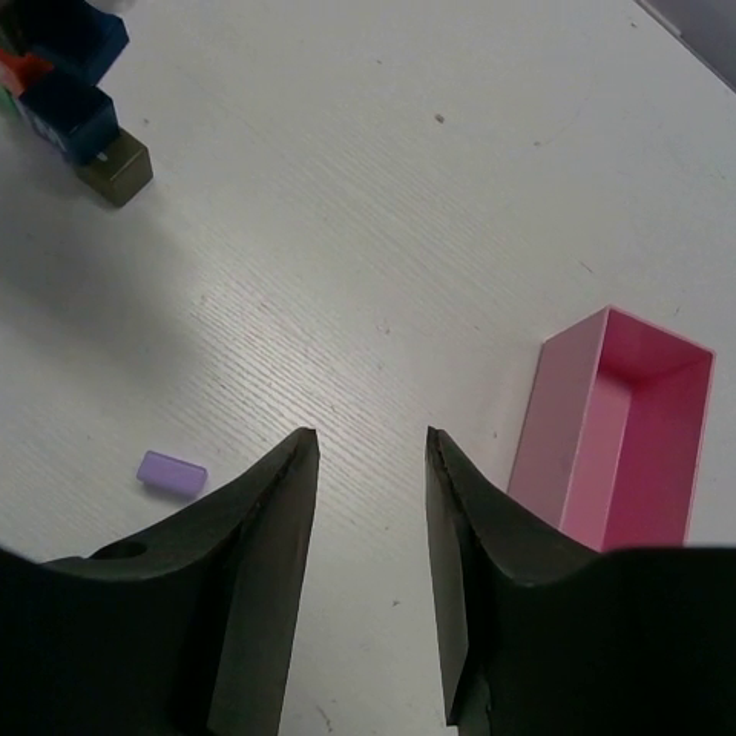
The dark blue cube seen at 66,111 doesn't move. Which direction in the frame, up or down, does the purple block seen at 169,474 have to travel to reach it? up
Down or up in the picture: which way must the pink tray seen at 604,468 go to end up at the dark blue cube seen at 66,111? up
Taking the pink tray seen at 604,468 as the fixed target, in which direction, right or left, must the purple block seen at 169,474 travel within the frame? right
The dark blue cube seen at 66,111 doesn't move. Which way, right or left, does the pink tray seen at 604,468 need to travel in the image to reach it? left
